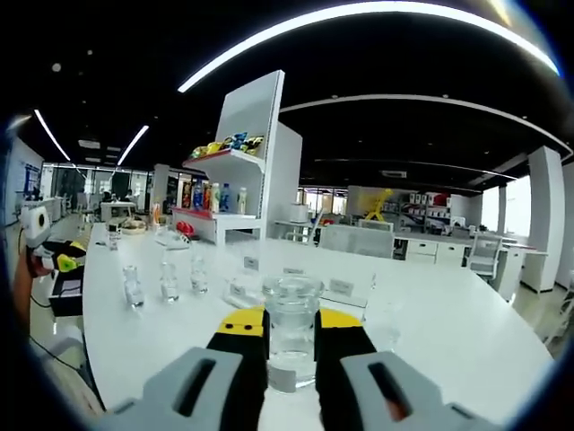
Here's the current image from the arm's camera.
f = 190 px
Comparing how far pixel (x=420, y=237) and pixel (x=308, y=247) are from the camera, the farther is pixel (x=420, y=237).
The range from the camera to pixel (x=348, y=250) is 116.1 cm.
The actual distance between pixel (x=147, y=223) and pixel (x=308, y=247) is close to 112.6 cm.
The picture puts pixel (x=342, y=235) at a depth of 119.0 cm.
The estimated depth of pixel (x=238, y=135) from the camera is 108.3 cm.
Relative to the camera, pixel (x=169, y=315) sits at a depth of 29.1 cm.
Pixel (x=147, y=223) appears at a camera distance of 102.6 cm.
